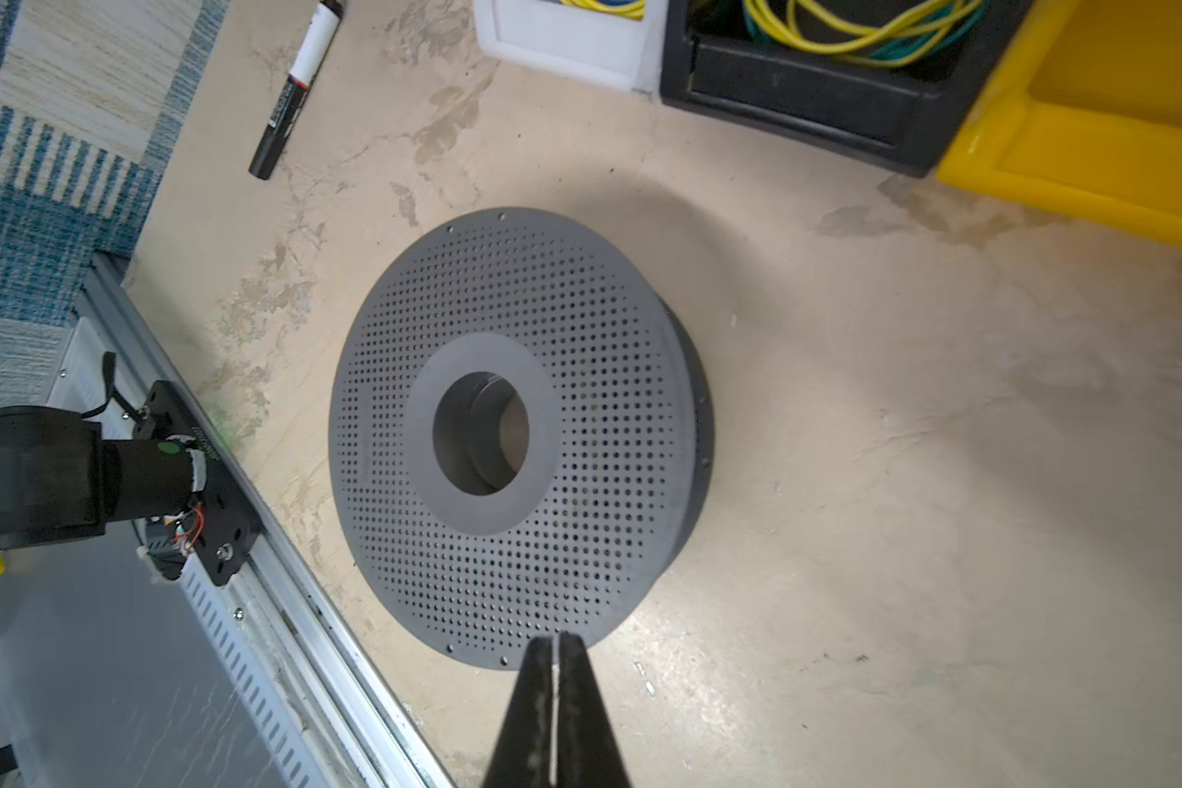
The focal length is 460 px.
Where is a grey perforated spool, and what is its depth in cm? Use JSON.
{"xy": [509, 304], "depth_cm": 21.6}
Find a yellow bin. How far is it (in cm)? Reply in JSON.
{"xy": [1090, 132], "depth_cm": 14.8}
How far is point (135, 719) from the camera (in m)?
0.446
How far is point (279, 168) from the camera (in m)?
0.398
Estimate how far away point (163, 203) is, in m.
0.478
